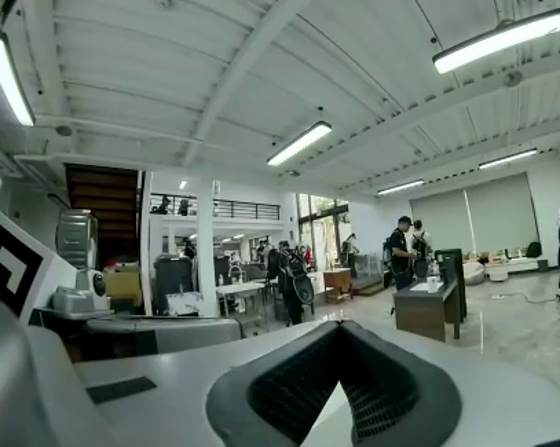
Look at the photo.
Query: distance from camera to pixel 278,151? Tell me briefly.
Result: The camera is 9.0 feet from pixel 278,151.
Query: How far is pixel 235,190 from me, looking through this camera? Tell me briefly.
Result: Close to 17.7 feet.
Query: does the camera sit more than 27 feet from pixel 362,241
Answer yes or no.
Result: No
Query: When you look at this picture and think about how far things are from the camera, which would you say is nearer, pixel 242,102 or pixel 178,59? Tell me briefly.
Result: Pretty sure it's pixel 178,59.
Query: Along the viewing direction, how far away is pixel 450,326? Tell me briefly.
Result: That's 6.3 feet.
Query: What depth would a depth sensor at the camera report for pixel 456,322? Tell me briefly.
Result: Roughly 5.5 feet.
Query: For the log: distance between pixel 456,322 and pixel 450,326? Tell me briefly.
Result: I'd say 1.1 feet.
